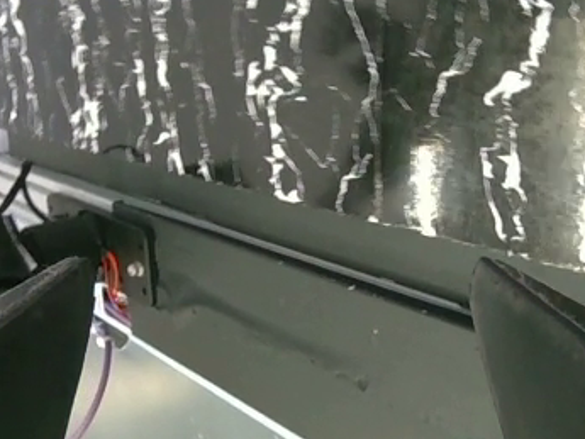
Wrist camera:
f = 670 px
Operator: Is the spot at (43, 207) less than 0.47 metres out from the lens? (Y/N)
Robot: N.
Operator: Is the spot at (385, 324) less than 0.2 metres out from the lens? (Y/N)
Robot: N.
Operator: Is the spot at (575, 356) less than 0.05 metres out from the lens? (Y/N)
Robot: N.
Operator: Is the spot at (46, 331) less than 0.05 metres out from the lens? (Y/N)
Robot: N.
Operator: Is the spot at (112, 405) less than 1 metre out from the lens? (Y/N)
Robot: Y.
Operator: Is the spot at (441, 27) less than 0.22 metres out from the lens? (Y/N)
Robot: N.
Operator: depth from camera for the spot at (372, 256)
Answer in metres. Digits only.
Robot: 0.376
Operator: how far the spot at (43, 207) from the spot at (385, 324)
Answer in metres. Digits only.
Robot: 0.466
